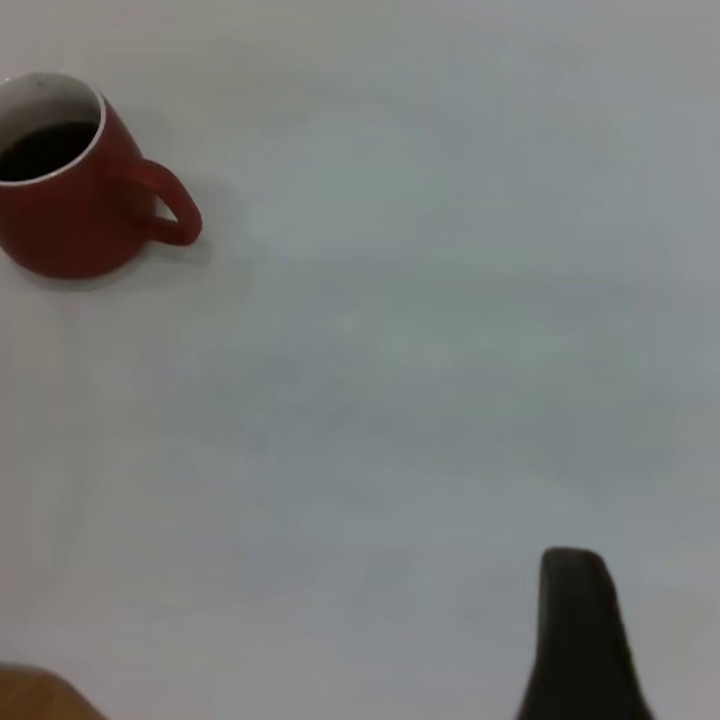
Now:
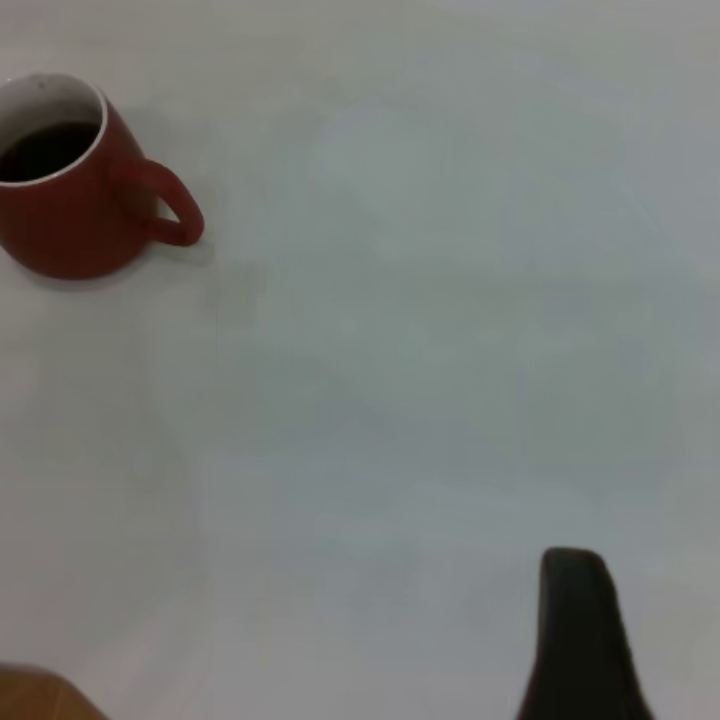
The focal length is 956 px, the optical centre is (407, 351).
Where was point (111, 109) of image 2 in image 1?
[109, 109]
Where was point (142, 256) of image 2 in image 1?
[140, 255]
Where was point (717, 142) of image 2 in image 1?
[715, 141]
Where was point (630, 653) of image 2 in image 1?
[628, 652]
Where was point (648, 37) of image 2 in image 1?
[646, 36]
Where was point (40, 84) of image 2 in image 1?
[38, 83]
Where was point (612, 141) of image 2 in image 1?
[610, 140]
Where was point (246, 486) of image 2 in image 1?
[244, 485]
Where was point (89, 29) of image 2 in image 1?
[87, 29]
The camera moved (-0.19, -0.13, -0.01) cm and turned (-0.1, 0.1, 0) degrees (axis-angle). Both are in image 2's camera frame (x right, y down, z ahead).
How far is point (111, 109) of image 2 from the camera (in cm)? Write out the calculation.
Match in image 1: (109, 109)
Lens distortion: small
Without the rotation = (109, 109) rotated by (0.1, -0.1, 0) degrees = (107, 107)
Parallax in x = 107 - 111 = -4 px, too small to triangulate
Estimated depth ~ 52.7 cm
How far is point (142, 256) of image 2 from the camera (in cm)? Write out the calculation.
Match in image 1: (140, 255)
Lens distortion: small
Without the rotation = (140, 255) rotated by (0.1, -0.1, 0) degrees = (138, 253)
Parallax in x = 138 - 142 = -4 px, too small to triangulate
Estimated depth ~ 58.7 cm
